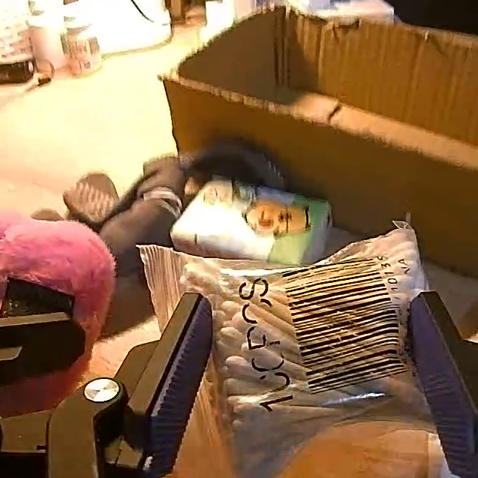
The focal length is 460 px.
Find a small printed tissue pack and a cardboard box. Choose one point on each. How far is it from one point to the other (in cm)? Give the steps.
Small printed tissue pack: at (230, 219), depth ≈ 21.2 cm
Cardboard box: at (384, 121), depth ≈ 31.9 cm
Offset in the image plane ≈ 10.7 cm
Depth offset = 31.9 - 21.2 = 10.7 cm
Straight-line distance = sqrt(offset in the image plane^2 + depth offset^2) = sqrt(10.7^2 + 10.7^2) = 15.1 cm
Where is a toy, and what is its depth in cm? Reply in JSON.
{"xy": [63, 257], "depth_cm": 13.5}
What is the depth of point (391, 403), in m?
0.10
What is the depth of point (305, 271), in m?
0.13
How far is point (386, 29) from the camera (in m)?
0.29
